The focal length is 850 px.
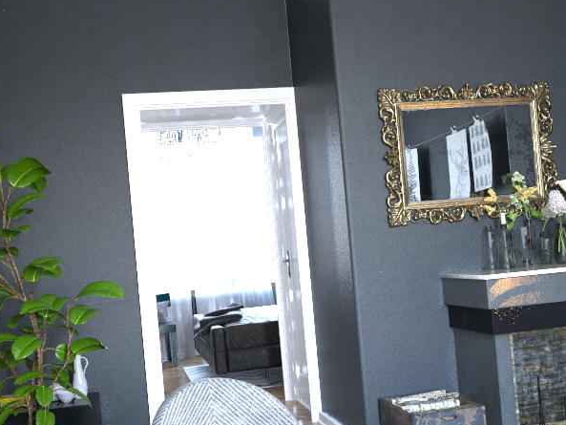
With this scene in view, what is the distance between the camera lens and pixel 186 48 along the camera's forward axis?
5695 millimetres

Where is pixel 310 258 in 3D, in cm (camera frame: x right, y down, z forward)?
(19, 31, 566)

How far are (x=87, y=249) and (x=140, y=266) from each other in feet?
1.17

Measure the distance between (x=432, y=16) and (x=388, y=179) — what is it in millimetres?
973

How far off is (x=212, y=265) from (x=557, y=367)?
5.90 m

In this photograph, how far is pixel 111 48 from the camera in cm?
560

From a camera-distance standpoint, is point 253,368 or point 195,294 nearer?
point 253,368

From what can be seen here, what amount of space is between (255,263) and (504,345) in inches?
246

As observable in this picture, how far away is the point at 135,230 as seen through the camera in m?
5.52

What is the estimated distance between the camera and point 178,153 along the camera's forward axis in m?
10.2

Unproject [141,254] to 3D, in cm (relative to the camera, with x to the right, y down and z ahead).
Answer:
(-91, 27, 552)

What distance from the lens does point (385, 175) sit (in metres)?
4.69

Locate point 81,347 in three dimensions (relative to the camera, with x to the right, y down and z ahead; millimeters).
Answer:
(-1023, 686, 4336)

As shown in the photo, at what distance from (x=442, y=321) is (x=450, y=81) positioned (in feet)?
4.47

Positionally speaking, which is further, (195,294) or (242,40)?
(195,294)

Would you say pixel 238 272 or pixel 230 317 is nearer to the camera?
pixel 230 317

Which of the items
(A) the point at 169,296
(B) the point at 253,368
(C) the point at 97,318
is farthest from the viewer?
(A) the point at 169,296

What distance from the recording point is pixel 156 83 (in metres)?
5.64

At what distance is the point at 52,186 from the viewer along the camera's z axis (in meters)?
5.48

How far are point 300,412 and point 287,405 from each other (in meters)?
0.32

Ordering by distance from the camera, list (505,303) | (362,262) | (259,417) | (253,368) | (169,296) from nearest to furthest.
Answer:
1. (259,417)
2. (505,303)
3. (362,262)
4. (253,368)
5. (169,296)

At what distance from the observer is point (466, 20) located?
4.85 metres

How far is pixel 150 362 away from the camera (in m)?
5.49
